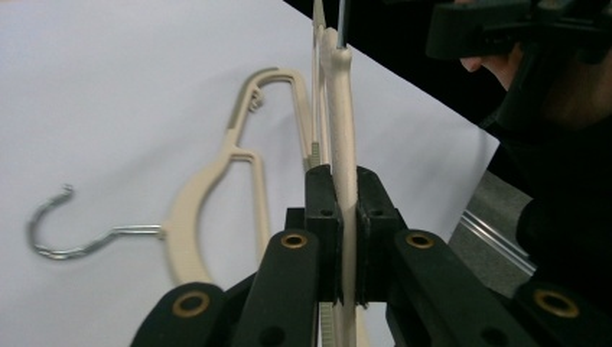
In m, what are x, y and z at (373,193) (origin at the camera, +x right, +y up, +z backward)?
(0.020, -0.006, -0.092)

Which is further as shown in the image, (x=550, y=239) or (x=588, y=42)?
(x=550, y=239)

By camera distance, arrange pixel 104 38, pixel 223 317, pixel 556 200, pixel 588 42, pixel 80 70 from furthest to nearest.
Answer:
pixel 104 38, pixel 80 70, pixel 556 200, pixel 588 42, pixel 223 317

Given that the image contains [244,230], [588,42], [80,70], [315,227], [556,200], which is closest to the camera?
[315,227]

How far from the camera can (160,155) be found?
0.862 ft

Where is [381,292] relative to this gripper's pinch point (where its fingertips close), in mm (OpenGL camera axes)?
(10, -24, 32)

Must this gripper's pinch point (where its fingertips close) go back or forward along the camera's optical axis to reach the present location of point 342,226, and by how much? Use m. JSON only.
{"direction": "back", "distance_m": 0.028}

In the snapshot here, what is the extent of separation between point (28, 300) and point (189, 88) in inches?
8.60

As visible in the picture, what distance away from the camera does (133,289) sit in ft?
0.64

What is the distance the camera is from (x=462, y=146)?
1.270 ft

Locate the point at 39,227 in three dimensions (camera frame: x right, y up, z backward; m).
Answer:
(-0.174, -0.035, -0.203)

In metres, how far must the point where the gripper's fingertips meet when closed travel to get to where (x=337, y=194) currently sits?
0.02

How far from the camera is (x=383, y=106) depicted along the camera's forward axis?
15.64 inches

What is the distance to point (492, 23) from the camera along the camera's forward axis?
0.14m

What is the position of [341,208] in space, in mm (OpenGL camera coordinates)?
(10, -10, -88)

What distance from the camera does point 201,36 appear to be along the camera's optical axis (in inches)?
15.17

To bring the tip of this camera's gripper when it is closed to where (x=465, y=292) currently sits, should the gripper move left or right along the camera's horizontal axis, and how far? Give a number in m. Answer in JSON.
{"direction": "right", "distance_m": 0.019}

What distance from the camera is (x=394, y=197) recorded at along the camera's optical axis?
11.95 inches

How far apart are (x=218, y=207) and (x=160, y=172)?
0.06m

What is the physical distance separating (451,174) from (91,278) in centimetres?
33.9

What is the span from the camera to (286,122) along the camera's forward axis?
33.0cm

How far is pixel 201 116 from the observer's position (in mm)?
303

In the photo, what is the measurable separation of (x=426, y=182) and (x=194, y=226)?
0.23 m

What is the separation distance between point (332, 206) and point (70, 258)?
7.78 inches

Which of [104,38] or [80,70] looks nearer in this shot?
[80,70]

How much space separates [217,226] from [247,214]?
0.03m

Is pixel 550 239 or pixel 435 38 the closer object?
pixel 435 38
